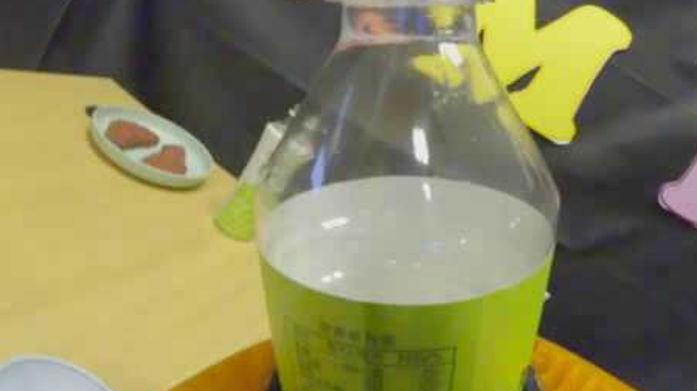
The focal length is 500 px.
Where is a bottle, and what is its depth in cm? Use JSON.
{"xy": [405, 204], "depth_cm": 9.2}
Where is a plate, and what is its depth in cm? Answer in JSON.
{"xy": [109, 115], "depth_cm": 67.0}
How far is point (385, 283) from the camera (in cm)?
8.8
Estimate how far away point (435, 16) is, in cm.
10.3
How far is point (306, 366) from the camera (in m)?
0.10
